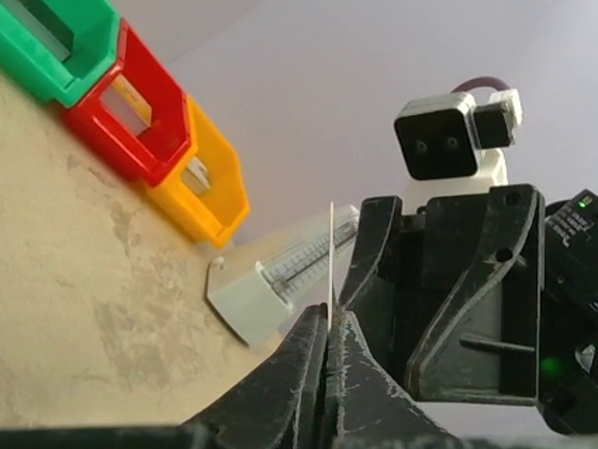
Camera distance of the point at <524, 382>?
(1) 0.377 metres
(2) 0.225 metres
(2) 0.225 metres
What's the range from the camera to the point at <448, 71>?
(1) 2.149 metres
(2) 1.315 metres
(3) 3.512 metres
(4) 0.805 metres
(4) 0.805 metres
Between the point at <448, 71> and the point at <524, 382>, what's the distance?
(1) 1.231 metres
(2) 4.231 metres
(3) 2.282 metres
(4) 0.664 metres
(4) 0.664 metres
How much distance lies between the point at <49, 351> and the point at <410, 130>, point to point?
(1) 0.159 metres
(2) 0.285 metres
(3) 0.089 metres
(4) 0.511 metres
(2) 0.285 metres
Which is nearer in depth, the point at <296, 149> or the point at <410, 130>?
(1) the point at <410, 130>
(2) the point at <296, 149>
(1) the point at <410, 130>
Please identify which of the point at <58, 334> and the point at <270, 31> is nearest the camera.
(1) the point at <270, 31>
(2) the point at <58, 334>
(2) the point at <58, 334>
